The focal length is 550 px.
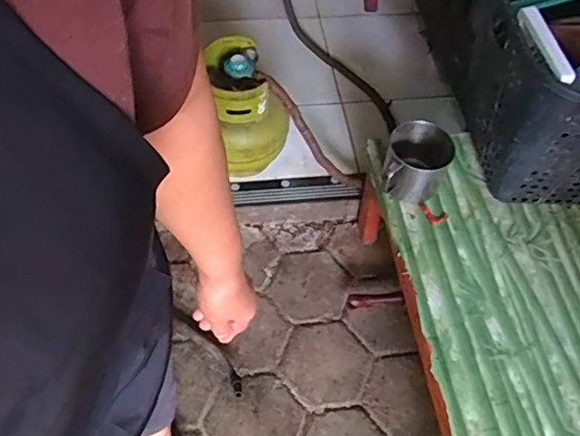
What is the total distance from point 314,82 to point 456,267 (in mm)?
847

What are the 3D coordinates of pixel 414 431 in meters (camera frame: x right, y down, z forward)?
(0.263, 0.450, 1.156)

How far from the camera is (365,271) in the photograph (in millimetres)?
1389

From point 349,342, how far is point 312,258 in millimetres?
230

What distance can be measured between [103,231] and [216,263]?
0.298 m

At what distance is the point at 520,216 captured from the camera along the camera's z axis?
1047 mm

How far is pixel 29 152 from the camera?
0.160 m

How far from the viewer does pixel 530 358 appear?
90.0 centimetres

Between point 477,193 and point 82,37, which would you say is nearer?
point 82,37

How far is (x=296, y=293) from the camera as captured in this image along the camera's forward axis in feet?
4.372

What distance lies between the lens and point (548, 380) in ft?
2.892

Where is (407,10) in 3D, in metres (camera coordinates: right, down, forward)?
(0.399, -0.702, 1.845)

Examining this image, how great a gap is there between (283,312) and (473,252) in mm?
482

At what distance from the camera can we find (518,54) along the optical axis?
0.853 m

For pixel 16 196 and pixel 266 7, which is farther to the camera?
pixel 266 7

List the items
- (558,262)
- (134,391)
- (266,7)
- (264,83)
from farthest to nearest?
(266,7), (264,83), (558,262), (134,391)

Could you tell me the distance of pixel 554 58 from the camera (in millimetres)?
792

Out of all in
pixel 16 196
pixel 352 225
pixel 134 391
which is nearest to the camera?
pixel 16 196

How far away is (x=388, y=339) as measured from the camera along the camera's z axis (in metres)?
1.266

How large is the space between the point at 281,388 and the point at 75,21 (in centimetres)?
111.9

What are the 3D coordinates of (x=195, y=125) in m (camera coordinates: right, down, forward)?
(-0.065, -0.063, 0.374)

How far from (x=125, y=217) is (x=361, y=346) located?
112.2 centimetres

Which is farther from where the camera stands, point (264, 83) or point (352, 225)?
point (352, 225)
